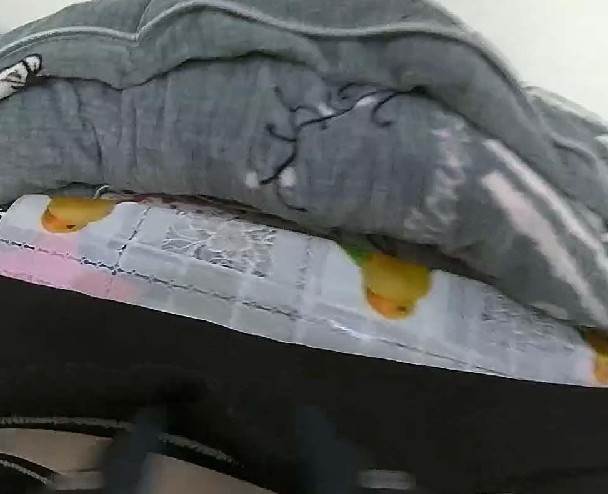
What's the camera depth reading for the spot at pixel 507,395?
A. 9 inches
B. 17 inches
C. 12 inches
A
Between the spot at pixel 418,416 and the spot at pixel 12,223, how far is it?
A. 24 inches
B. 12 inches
B
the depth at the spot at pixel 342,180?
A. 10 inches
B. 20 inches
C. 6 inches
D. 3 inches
A
